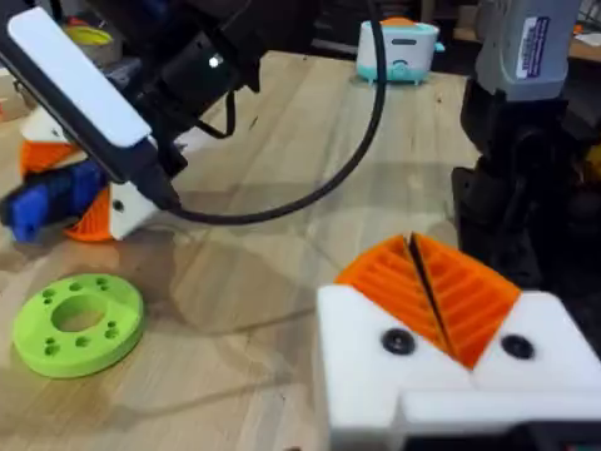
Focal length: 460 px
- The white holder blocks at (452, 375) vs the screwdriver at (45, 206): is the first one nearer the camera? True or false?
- true
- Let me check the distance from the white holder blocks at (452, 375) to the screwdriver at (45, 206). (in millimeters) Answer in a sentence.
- The segment joining the white holder blocks at (452, 375) and the screwdriver at (45, 206) has a length of 390 mm.
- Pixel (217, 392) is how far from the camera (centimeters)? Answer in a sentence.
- The distance between the lens and pixel (217, 392) is 31.1 cm.
